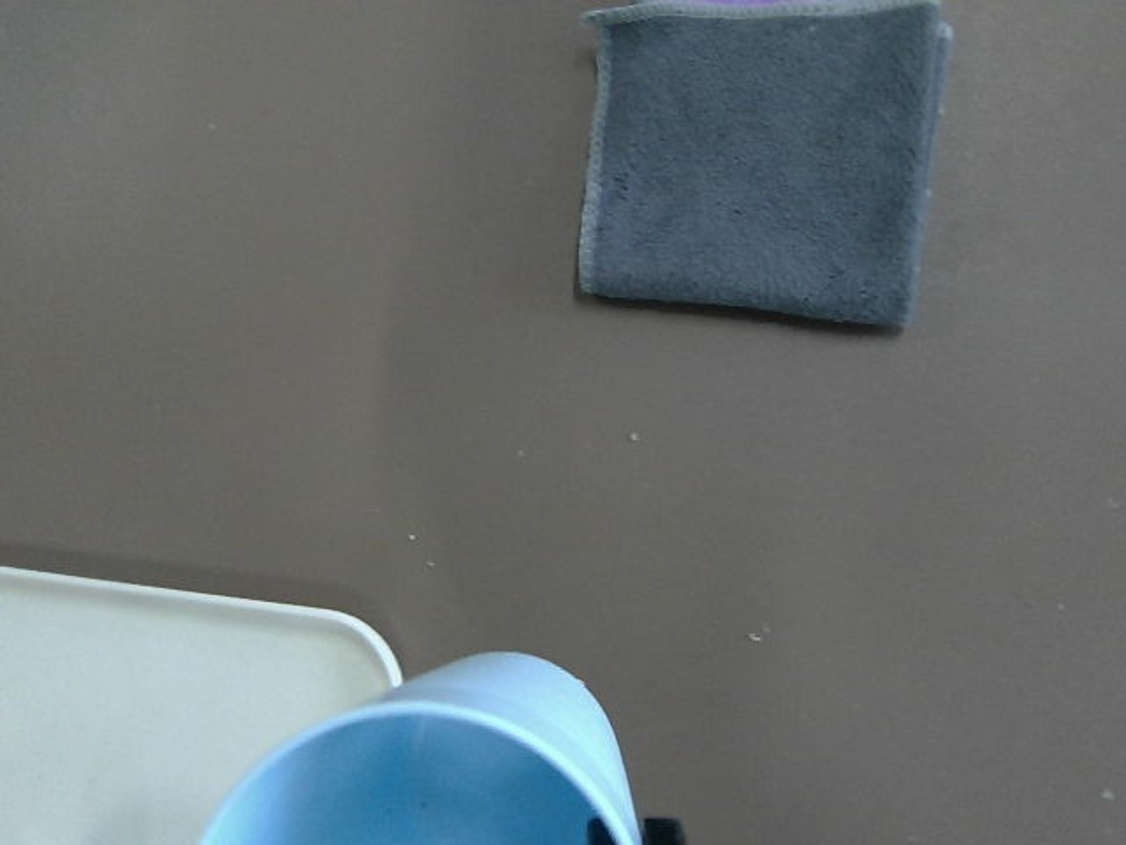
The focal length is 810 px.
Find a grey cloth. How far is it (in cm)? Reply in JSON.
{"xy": [760, 139], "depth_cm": 30.7}
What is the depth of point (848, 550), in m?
0.291
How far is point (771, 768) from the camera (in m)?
0.286
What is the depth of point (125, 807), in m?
0.324
